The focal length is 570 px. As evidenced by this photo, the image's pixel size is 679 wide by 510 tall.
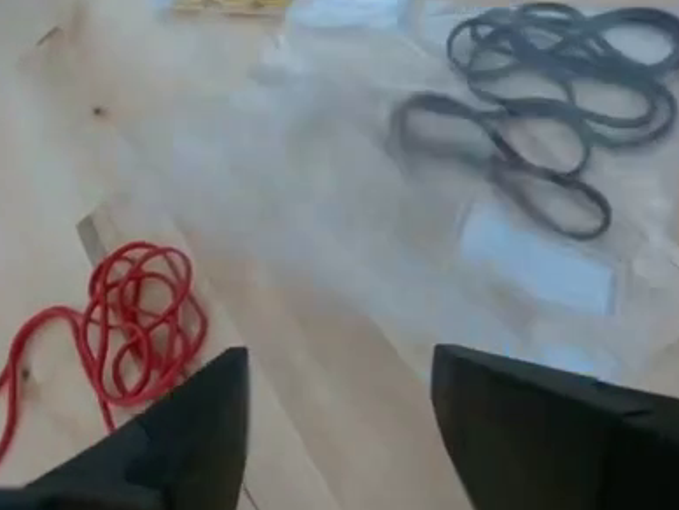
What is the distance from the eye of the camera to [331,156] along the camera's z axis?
23.4cm

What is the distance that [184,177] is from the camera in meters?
0.256

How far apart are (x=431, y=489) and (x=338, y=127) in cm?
14.4

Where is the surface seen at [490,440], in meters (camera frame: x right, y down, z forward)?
(0.021, 0.026, 0.080)

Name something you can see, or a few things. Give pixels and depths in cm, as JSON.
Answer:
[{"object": "bag", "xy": [548, 160], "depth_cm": 20.4}]

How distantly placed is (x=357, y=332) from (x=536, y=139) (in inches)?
3.67

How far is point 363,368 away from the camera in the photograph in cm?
19.3

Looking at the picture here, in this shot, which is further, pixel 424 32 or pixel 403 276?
pixel 424 32

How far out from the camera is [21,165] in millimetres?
299

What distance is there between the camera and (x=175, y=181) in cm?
25.7

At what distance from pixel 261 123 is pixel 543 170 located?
121mm

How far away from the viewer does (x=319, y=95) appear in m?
0.251

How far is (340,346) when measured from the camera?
199 mm

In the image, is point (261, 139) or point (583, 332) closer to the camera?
point (583, 332)

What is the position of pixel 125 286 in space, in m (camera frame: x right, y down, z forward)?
(-0.093, 0.014, 0.236)

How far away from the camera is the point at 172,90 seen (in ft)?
0.930

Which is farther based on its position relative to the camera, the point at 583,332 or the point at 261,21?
the point at 261,21
